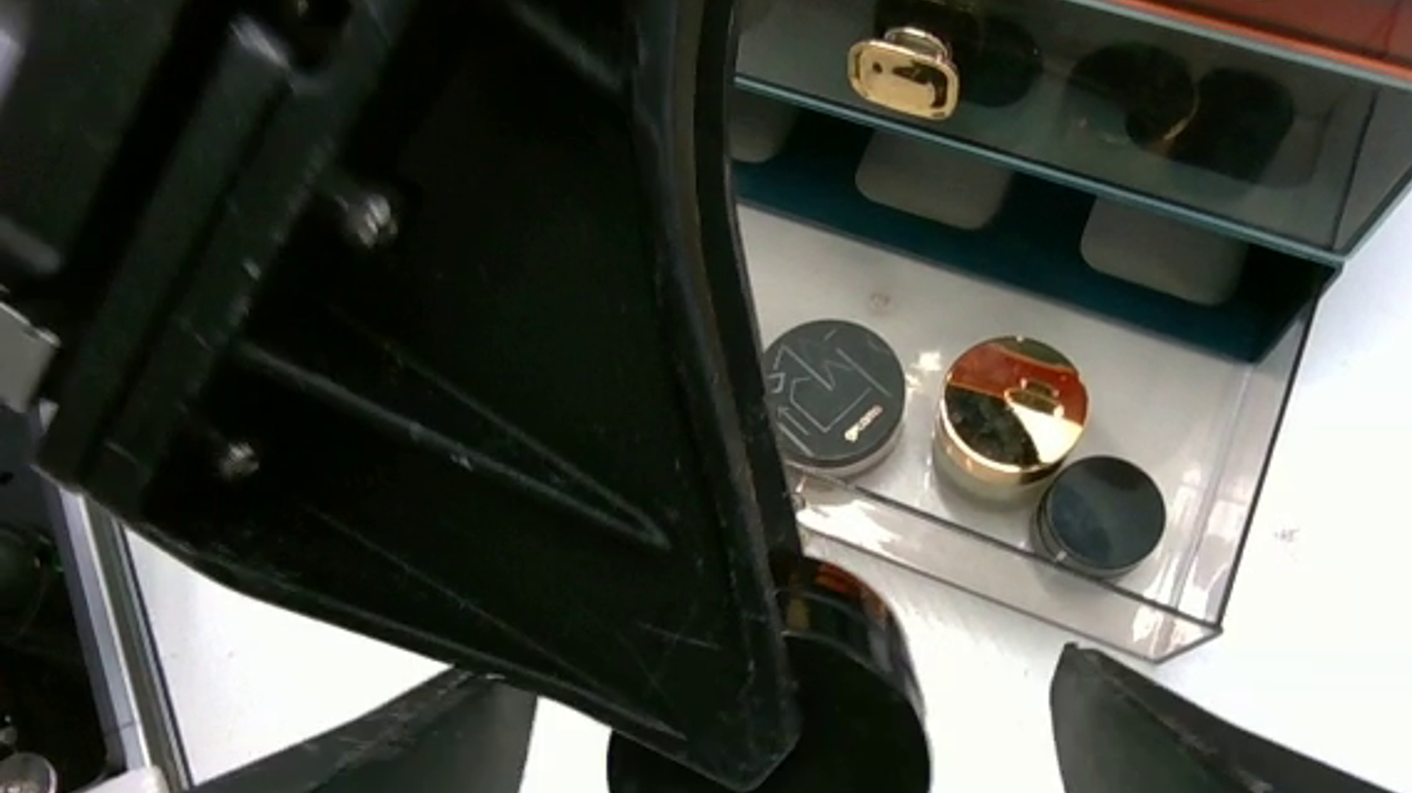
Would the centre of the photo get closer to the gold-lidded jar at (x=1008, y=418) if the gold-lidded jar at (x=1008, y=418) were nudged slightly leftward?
yes
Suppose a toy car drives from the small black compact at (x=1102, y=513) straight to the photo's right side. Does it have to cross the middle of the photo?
no
